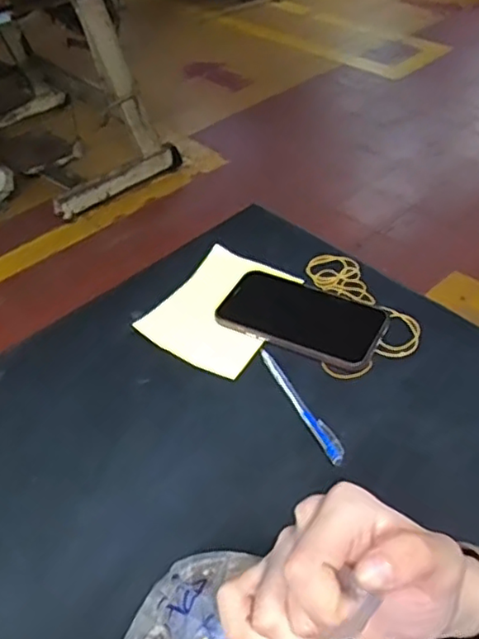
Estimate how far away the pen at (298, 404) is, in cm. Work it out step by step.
Edges: (263, 349), (342, 463)
Real span parallel to the image plane ≈ 12.1 cm
Span in the image = sqrt((342 - 263)^2 + (463 - 349)^2) = 139 px
Focal length ≈ 620 px
Depth = focal length * real span / span in the image = 620 * 12.1 / 139 = 54.0 cm
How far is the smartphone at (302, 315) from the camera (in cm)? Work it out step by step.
Edges: (227, 294), (376, 347)
Real span parallel to the image plane ≈ 15.8 cm
Span in the image = sqrt((376 - 227)^2 + (347 - 294)^2) = 158 px
Depth = focal length * real span / span in the image = 620 * 15.8 / 158 = 62.0 cm
